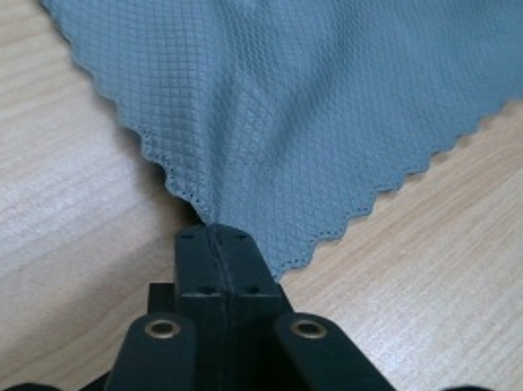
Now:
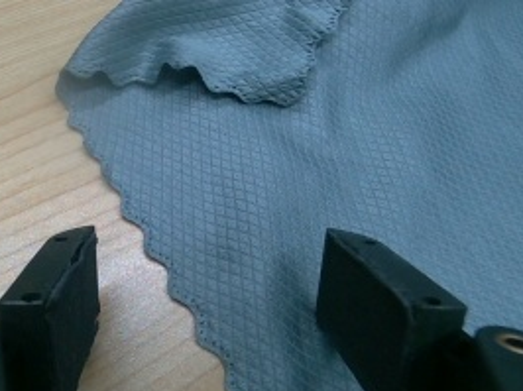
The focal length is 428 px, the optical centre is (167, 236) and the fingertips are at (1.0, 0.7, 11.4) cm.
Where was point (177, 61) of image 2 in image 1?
out of view
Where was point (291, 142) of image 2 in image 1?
[223, 2]
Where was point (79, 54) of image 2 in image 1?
out of view
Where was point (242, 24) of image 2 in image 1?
out of view
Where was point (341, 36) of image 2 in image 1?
out of view
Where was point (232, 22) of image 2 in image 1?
out of view
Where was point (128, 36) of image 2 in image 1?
out of view
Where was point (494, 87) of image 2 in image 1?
out of view
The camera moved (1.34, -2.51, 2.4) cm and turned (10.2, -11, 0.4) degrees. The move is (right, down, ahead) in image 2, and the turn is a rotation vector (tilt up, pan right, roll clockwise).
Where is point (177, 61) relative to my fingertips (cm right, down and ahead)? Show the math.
Match in image 1: out of view, so can't triangulate
Estimated depth ≈ 14.6 cm
Right of the camera = (x − centre x) × depth / focal length = (177 − 167) × 14.6 / 428 = 0.3 cm
Down from the camera = (y − centre y) × depth / focal length = (61 − 236) × 14.6 / 428 = -6.0 cm
From the fingertips = (right, down, depth) − fingertips = (0.3, -6.0, 14.6) − (1.0, 0.7, 11.4) = (-0.7, -6.7, 3.2) cm
Between the fingers? no
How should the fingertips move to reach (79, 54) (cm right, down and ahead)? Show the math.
Match in image 1: out of view, so can't triangulate
Estimated depth ≈ 14.6 cm
Right of the camera = (x − centre x) × depth / focal length = (79 − 167) × 14.6 / 428 = -3.0 cm
Down from the camera = (y − centre y) × depth / focal length = (54 − 236) × 14.6 / 428 = -6.2 cm
From the fingertips = (right, down, depth) − fingertips = (-3.0, -6.2, 14.6) − (1.0, 0.7, 11.4) = (-4.0, -6.9, 3.2) cm
Between the fingers? no
